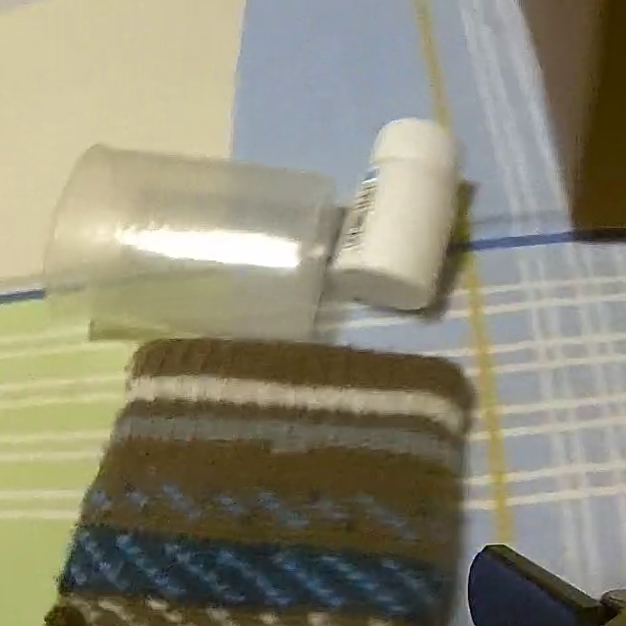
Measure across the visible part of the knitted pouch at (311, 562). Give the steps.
Physical size ≈ 8.8 cm
Endpoints: (70, 544), (454, 573)
Size in the image = sqrt((454 - 70)^2 + (573 - 544)^2) = 385 px
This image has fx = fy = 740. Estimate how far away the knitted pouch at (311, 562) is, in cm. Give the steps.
Distance = focal length * physical size / size in the image = 740 * 8.8 / 385 = 16.9 cm
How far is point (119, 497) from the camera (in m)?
0.172
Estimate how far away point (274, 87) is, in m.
0.247
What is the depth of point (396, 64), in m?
0.238
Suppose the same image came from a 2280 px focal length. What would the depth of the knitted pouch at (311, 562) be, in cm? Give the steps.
Distance = focal length * physical size / size in the image = 2280 * 8.8 / 385 = 52.1 cm
